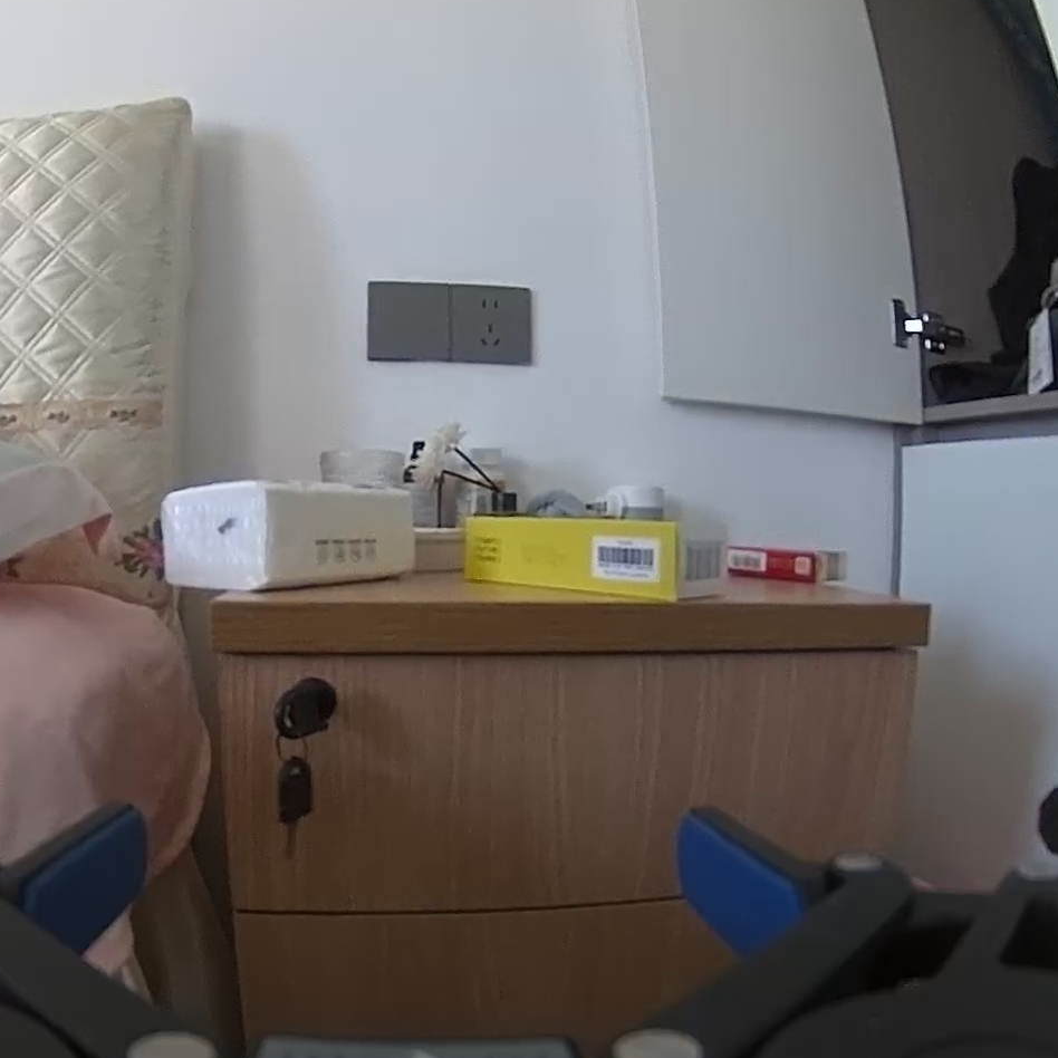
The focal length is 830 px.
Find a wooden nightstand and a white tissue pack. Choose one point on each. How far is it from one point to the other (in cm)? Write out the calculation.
Wooden nightstand: pixel (512, 756), depth ~ 42.3 cm
White tissue pack: pixel (227, 535), depth ~ 44.7 cm
Offset in the image plane ~ 19.4 cm
Depth offset = 44.7 - 42.3 = 2.4 cm
Total distance = sqrt(offset in the image plane**2 + depth offset**2) = sqrt(19.4**2 + 2.4**2) = 19.5 cm
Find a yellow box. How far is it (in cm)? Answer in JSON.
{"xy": [586, 555], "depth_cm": 45.2}
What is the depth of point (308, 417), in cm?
83.5
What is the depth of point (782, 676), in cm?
42.6
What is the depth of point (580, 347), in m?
0.85
